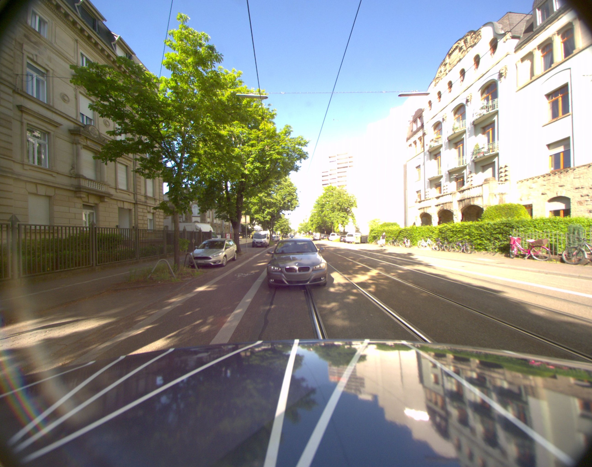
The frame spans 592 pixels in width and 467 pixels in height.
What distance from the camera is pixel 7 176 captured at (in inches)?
408

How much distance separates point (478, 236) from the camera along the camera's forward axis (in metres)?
12.7

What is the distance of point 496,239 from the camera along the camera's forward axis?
11.8 m

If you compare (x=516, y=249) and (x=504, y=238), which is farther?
(x=504, y=238)

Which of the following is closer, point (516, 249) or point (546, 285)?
point (546, 285)

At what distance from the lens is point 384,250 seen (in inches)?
773

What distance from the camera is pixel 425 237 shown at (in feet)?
63.6

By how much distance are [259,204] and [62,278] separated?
33.3 meters

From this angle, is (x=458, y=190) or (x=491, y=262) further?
(x=458, y=190)

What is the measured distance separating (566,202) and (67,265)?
27.1 meters

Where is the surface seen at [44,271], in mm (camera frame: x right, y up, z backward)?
(-9157, -1296, -7539)

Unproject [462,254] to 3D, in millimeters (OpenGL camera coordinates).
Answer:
(11089, -1236, -13945)

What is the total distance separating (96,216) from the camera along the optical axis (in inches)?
614

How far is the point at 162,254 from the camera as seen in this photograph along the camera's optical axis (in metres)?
14.0

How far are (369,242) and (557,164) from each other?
18.6m

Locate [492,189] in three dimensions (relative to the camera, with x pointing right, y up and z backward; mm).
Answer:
(15156, 3581, -16082)

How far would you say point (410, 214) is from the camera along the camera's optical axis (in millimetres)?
30701

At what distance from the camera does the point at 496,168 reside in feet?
56.5

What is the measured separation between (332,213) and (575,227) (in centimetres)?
3924

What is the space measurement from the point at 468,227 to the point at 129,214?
26844 millimetres

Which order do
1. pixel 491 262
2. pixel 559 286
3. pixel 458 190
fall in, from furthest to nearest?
pixel 458 190
pixel 491 262
pixel 559 286

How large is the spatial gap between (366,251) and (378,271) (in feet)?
34.3

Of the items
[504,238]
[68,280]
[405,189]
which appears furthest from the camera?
[405,189]
